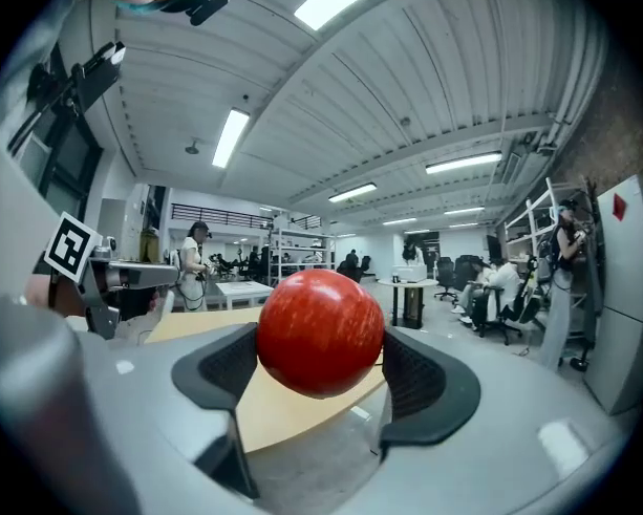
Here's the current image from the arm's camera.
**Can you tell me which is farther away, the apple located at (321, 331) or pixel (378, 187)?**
Pixel (378, 187)

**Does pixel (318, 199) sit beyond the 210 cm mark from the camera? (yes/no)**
Yes

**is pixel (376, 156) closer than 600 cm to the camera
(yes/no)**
Yes

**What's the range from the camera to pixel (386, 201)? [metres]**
4.138 m

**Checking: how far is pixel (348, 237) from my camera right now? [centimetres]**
571.1 cm

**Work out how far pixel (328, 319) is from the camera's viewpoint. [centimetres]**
6.5 cm

